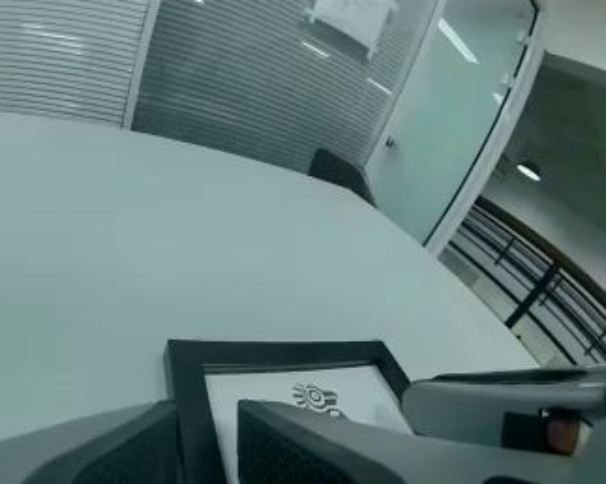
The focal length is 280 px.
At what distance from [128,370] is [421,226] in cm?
227.8

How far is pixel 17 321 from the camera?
0.091 metres

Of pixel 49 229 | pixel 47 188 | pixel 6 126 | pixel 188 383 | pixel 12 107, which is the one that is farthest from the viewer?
pixel 12 107

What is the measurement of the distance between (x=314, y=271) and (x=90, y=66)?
3.395 ft

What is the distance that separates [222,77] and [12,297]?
1092 mm

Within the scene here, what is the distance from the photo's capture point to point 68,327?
0.353 ft

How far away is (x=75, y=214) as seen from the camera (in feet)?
0.608

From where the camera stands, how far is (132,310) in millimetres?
141

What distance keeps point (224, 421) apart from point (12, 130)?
1.637 ft

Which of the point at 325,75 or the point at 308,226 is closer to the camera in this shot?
the point at 308,226

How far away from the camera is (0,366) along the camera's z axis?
0.070m

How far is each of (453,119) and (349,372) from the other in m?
1.991

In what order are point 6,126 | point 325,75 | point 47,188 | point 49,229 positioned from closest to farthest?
point 49,229 → point 47,188 → point 6,126 → point 325,75

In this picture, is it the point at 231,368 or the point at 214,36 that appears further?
the point at 214,36

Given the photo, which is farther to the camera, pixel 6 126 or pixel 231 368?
pixel 6 126

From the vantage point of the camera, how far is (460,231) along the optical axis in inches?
89.91

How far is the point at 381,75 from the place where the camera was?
1.277 meters

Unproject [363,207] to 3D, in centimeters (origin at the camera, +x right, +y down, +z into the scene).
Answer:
(13.8, -7.9, 67.7)

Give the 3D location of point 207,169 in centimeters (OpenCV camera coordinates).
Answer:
(-14.6, -11.8, 42.8)

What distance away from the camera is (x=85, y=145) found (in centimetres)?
32.6

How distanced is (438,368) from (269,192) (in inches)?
13.12

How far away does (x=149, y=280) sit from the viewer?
0.552 feet

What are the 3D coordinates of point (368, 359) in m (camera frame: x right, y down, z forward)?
(0.045, 0.074, 0.182)
